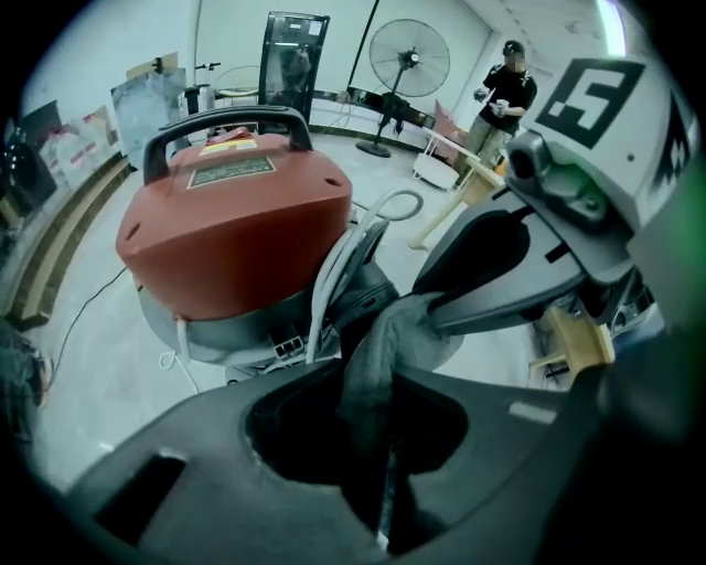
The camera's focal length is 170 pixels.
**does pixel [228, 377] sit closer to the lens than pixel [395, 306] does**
No.

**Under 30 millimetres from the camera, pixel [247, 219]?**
No.

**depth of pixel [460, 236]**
~108 millimetres.

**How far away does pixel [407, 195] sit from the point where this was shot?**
~1148 millimetres.

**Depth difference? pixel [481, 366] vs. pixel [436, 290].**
~420 millimetres.

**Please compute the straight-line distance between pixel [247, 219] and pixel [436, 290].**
~132 millimetres.

